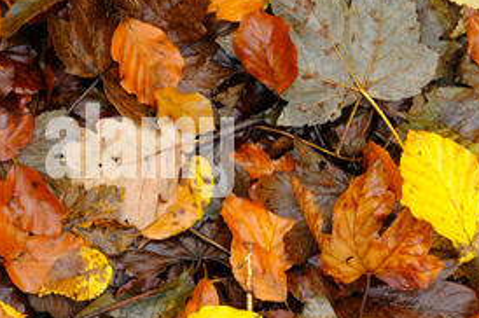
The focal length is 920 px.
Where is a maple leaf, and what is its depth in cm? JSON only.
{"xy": [352, 42], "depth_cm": 54.3}
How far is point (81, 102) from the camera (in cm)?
56.4
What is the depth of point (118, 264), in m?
0.556
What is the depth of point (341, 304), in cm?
54.5
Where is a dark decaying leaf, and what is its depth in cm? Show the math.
Location: (411, 313)
Edge pixels: (338, 317), (476, 310)
Apparent span = √((476 - 338)² + (317 - 310)²) = 138 px
Physical span ≈ 8.0 cm
Distance = focal length · physical span / apparent span = 920 · 8.0 / 138 = 53.3 cm
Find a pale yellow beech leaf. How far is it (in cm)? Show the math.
Location: (443, 186)
Edge pixels: (415, 131), (471, 240)
Apparent span = √((471 - 415)² + (240 - 131)²) = 123 px
Physical span ≈ 6.9 cm
Distance = focal length · physical span / apparent span = 920 · 6.9 / 123 = 51.6 cm
